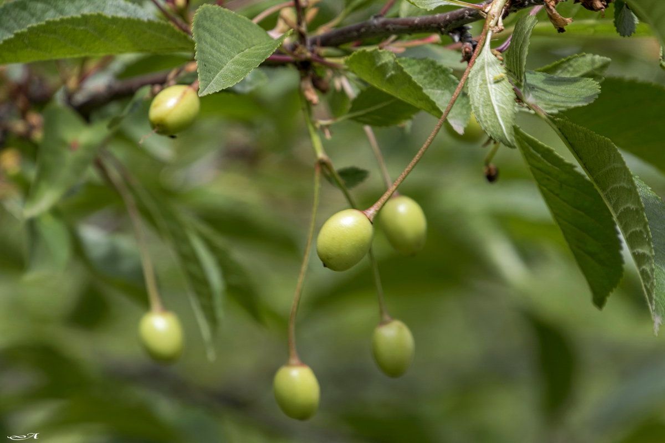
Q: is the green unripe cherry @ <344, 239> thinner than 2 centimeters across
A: Yes
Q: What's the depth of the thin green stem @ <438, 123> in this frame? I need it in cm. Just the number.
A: 18.0
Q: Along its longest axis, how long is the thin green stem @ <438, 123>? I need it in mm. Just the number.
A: 47
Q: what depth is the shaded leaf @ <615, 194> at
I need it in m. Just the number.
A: 0.175
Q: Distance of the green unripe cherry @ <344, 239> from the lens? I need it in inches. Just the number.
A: 7.5
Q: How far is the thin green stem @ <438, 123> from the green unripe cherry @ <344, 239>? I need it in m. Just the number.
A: 0.028
